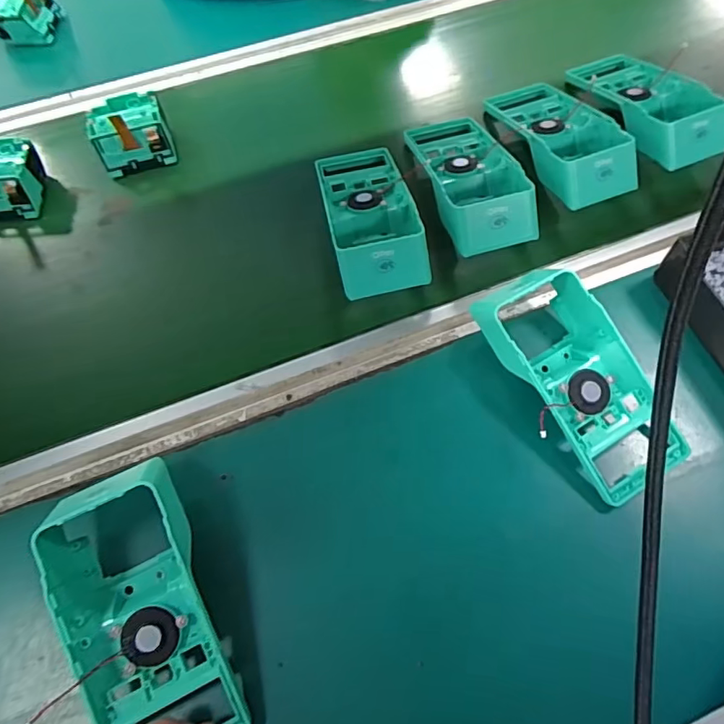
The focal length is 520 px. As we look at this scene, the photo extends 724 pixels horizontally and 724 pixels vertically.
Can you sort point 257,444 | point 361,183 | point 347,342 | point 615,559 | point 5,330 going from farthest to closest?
point 5,330, point 361,183, point 347,342, point 257,444, point 615,559

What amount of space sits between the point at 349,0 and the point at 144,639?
2.730 ft

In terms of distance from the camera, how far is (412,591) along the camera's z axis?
1.269 feet

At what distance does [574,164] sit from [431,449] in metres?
0.300

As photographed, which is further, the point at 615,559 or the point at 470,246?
the point at 470,246

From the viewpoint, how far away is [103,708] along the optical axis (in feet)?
1.120

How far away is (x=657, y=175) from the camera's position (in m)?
0.488

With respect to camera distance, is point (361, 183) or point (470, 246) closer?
point (470, 246)

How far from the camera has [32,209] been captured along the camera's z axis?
557 millimetres

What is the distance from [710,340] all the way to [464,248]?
8.65 inches

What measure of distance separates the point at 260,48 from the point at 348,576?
2.076 ft

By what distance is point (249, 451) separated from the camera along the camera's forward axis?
16.34 inches

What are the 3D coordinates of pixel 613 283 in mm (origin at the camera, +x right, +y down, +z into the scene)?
(228, -71, 449)

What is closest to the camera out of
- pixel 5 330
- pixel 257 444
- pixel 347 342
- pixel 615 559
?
pixel 615 559

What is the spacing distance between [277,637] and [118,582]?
11.8 cm

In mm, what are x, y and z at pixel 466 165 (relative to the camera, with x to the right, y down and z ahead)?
(107, -200, 512)

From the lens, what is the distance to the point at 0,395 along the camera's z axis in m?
0.732

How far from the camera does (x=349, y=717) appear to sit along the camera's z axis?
1.162 feet

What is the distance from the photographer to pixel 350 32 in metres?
0.661

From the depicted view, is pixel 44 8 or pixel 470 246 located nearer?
pixel 470 246

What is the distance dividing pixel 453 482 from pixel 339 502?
0.091 metres

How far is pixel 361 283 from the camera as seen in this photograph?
1.466 ft

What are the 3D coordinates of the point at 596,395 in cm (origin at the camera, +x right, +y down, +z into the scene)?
(18.2, 2.6, 38.9)
